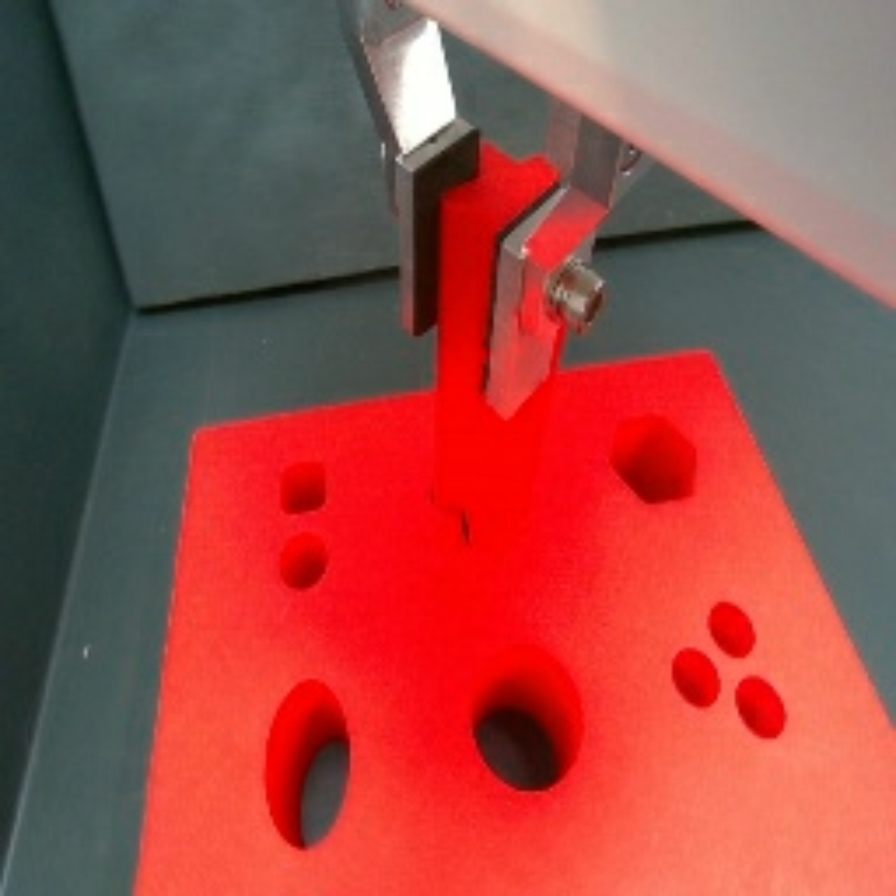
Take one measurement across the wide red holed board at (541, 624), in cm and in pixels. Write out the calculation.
Actual size: about 22.8 cm
Endpoints: (173, 624), (841, 624)
Apparent size = 841 - 173 = 668 px
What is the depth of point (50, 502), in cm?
25.0
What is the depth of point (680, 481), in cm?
22.5
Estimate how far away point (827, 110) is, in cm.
6.0
